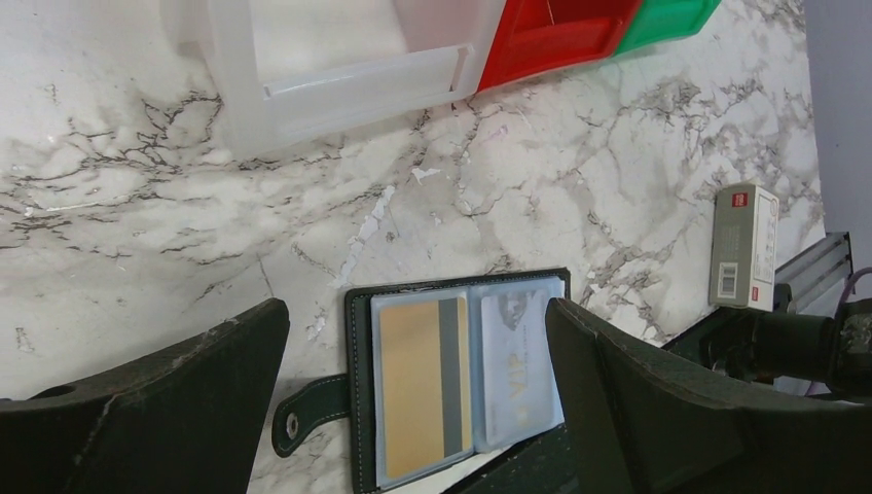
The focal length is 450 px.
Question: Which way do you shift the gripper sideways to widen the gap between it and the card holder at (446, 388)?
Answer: left

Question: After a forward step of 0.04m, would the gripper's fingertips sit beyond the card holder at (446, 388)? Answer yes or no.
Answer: yes

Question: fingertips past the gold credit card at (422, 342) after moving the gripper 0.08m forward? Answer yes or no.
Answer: yes

